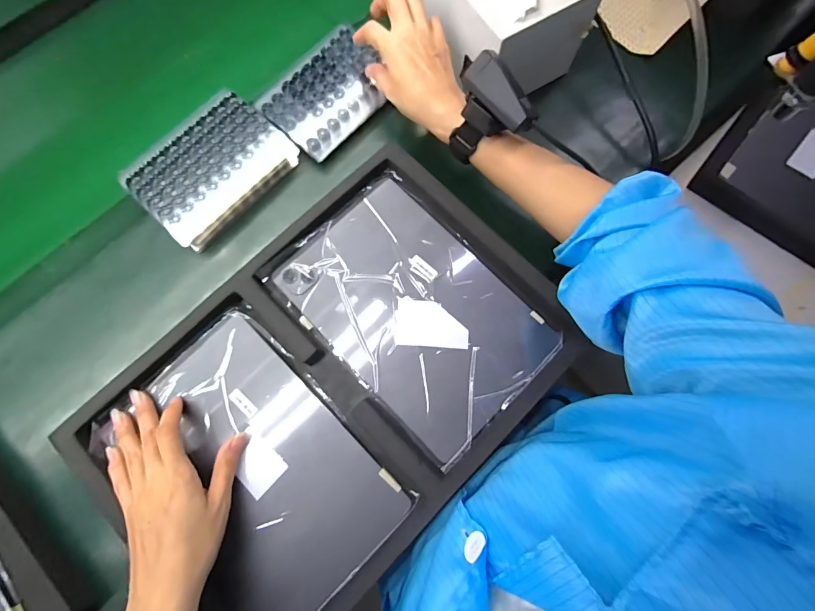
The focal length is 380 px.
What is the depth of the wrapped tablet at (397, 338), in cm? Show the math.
Endpoints: (321, 224), (507, 409)
Real span ≈ 26.3 cm
Span in the image = √((507 − 321)² + (409 − 224)²) = 262 px
Depth = focal length × real span / span in the image = 380 × 26.3 / 262 = 38.1 cm
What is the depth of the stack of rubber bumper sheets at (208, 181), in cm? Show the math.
Endpoints: (153, 218), (265, 117)
Real span ≈ 16.6 cm
Span in the image = √((265 − 153)² + (218 − 117)²) = 151 px
Depth = focal length × real span / span in the image = 380 × 16.6 / 151 = 41.8 cm
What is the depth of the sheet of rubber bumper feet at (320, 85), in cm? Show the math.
Endpoints: (286, 134), (375, 51)
Real span ≈ 14.1 cm
Span in the image = √((375 − 286)² + (134 − 51)²) = 122 px
Depth = focal length × real span / span in the image = 380 × 14.1 / 122 = 43.9 cm
